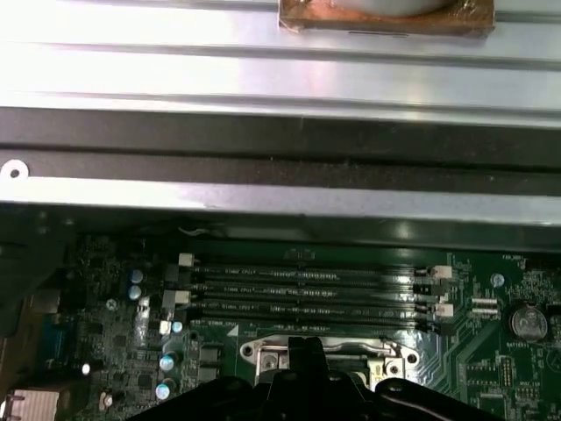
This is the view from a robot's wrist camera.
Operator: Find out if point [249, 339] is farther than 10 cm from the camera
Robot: Yes.
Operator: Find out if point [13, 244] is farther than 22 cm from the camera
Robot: No.
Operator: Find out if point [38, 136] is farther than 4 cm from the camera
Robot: Yes.
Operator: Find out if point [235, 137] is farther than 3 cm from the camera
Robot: Yes.
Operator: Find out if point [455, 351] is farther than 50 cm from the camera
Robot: No.
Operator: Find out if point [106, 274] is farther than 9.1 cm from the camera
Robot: Yes.
